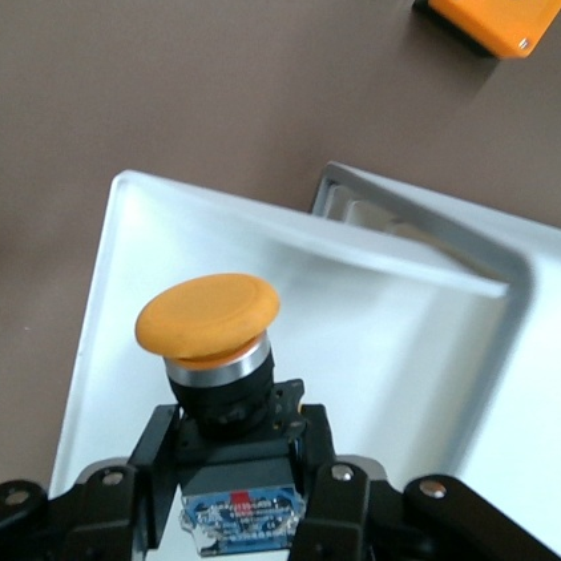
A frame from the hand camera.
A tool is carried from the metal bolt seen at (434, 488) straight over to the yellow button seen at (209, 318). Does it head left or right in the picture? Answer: Left
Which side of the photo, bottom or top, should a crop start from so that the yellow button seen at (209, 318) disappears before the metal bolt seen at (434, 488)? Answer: Top
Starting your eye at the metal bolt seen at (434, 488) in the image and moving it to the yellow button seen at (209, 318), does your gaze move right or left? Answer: Left
